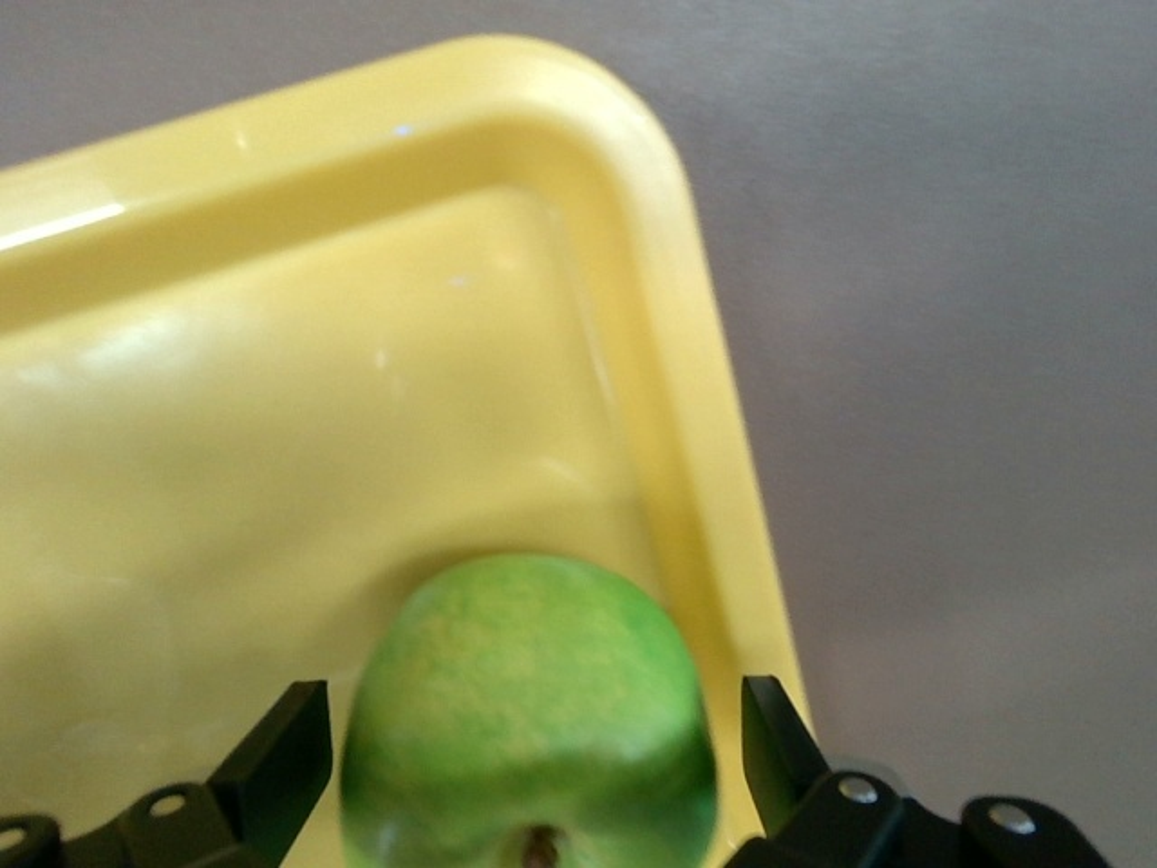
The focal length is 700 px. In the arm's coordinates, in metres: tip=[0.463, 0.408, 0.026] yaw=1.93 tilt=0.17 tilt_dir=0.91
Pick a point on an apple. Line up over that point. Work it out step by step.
Apple: at (528, 711)
Going straight down, the gripper lands at: (536, 691)
Offset right in the image ≈ -0.002 m
Offset up in the image ≈ 0.022 m (as if seen from straight overhead; perspective puts the point's pixel below the landing spot)
Image right, in the arm's axes = (cos(yaw), sin(yaw)) = (cos(1.93), sin(1.93)) = (-0.352, 0.936)
Image up, in the arm's axes = (-sin(yaw), cos(yaw)) = (-0.936, -0.352)
Move = offset right · image right + offset up · image up = -0.002 · (-0.352, 0.936) + 0.022 · (-0.936, -0.352) = (-0.020, -0.010) m
Goal = tip + move = (0.463, 0.408) + (-0.020, -0.010) = (0.443, 0.398) m
Length of the move = √((-0.020)² + (-0.010)²) = 0.022 m
Lined up already (within 0.02 m)? 0.022 ≥ 0.02, so no
